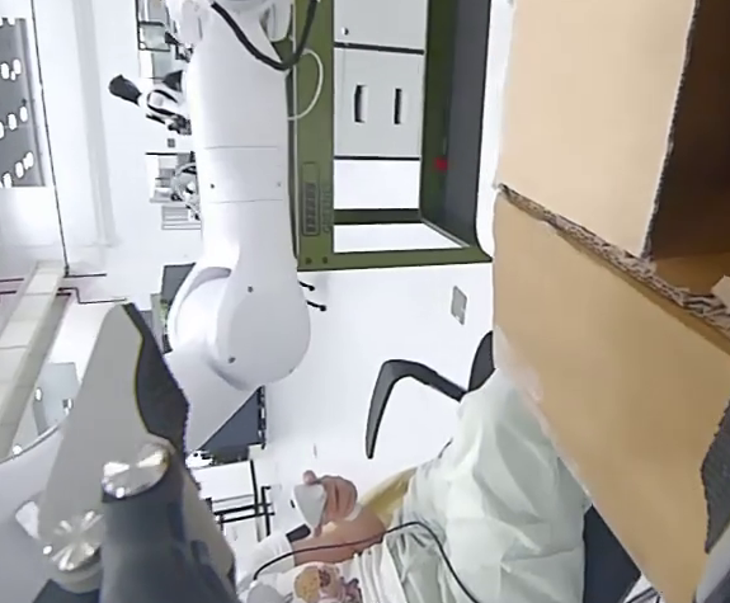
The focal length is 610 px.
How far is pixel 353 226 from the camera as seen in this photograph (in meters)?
1.249

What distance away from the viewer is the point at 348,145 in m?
1.969

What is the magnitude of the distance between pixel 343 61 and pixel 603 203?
172.7cm

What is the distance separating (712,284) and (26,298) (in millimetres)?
7835

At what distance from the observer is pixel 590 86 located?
247 mm

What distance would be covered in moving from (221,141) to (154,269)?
6.781 metres

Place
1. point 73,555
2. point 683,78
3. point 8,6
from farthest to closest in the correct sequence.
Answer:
point 8,6 > point 683,78 > point 73,555

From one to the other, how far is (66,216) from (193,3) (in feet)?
23.124

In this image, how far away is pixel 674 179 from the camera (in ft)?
0.729

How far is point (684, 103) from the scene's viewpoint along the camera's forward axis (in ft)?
0.677

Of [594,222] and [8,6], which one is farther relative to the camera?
[8,6]

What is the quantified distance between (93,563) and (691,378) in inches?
7.42

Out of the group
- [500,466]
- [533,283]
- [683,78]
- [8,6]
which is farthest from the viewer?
[8,6]

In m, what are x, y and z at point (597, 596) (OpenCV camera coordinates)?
(0.291, 0.381, 0.741)

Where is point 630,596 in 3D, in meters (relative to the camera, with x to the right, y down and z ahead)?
(0.339, 0.389, 0.747)

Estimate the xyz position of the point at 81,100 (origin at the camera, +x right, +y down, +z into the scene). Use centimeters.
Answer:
(-279.5, -198.4, 640.6)

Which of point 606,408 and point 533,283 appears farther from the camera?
point 533,283

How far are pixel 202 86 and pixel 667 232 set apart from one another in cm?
43.3

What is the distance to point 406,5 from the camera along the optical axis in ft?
5.810

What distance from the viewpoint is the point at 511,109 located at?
1.032 feet

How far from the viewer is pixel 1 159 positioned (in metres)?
6.822

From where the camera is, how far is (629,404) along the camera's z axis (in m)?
0.237

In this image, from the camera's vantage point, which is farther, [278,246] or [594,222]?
[278,246]
